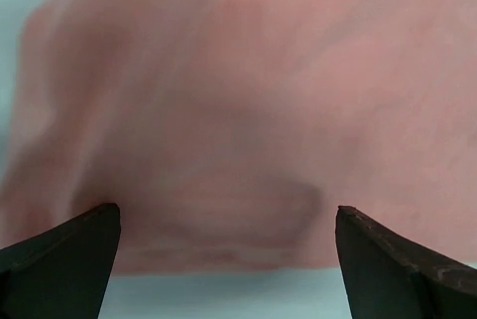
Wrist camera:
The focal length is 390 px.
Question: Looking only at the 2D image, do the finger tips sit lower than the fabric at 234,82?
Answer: Yes.

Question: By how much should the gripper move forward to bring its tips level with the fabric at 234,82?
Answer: Approx. 3.4 cm.

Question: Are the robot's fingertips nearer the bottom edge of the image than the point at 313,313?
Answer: No.

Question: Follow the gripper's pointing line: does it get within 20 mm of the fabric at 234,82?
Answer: No.

